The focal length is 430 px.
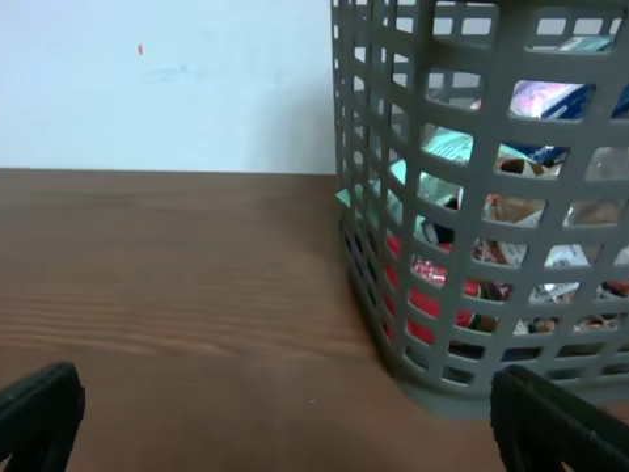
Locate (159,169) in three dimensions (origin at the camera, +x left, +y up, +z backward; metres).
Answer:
(0.231, 0.098, -0.617)

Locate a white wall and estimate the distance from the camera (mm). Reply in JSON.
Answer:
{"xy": [125, 106], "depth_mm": 572}

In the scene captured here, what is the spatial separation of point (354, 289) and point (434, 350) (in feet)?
0.497

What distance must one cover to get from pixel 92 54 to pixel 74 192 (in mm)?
182

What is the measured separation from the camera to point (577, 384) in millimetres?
274

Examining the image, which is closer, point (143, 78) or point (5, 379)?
point (5, 379)

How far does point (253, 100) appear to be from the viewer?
0.572 meters

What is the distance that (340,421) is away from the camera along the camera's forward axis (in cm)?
27.8

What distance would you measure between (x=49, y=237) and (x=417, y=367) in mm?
405

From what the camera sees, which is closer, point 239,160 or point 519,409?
point 519,409

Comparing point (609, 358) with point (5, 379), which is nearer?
point (609, 358)

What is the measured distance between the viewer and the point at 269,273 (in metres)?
0.411

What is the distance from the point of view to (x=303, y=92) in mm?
569

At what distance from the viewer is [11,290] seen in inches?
14.50

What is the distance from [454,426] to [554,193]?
17.2 cm

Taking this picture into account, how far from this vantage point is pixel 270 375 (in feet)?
1.007

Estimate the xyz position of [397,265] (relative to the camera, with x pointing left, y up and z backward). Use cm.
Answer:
(-4.6, -1.7, -24.4)

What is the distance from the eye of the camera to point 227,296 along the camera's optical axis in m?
0.379
